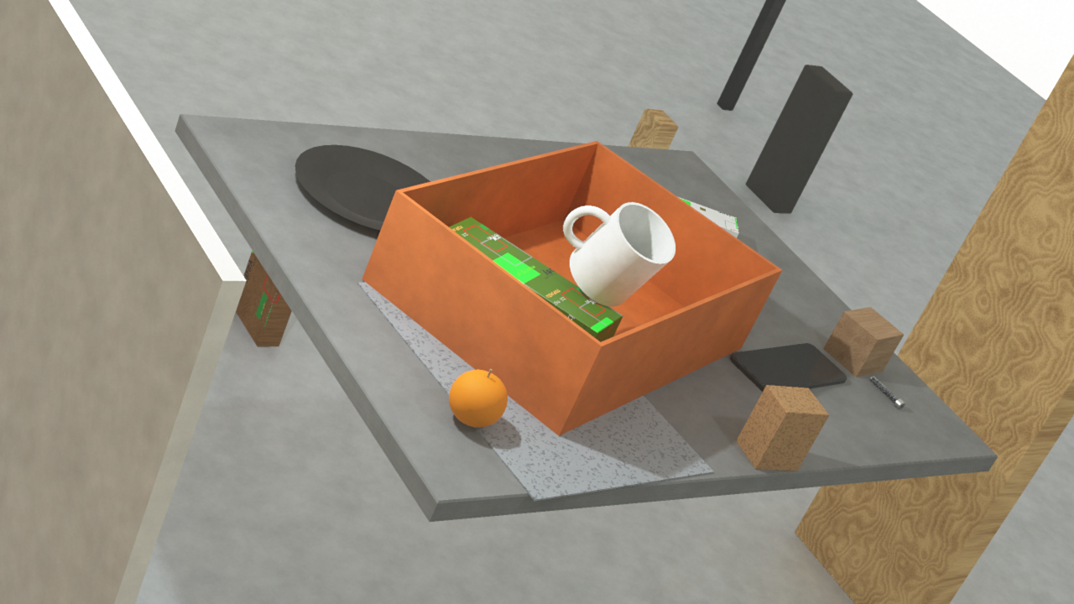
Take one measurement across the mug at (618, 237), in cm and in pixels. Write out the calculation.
True size ≈ 11.6 cm
Edge pixels: (574, 277), (650, 209)
Size in pixels = √((650 − 574)² + (277 − 209)²) = 102 px
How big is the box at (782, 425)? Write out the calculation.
True size ≈ 10.4 cm
Edge pixels: (758, 468), (805, 387)
Size in pixels = √((805 − 758)² + (468 − 387)²) = 94 px
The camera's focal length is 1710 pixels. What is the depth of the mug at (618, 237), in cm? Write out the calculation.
Distance = focal length × true size / size in pixels = 1710 × 11.6 / 102 = 194.5 cm
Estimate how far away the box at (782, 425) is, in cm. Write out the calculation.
Distance = focal length × true size / size in pixels = 1710 × 10.4 / 94 = 189.2 cm
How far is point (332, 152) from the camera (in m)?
2.132
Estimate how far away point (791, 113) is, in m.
4.729
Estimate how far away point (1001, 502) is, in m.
3.090
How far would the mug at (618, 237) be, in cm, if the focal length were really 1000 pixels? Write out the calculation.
Distance = focal length × true size / size in pixels = 1000 × 11.6 / 102 = 113.7 cm
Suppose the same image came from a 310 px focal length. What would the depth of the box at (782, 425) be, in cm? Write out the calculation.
Distance = focal length × true size / size in pixels = 310 × 10.4 / 94 = 34.3 cm
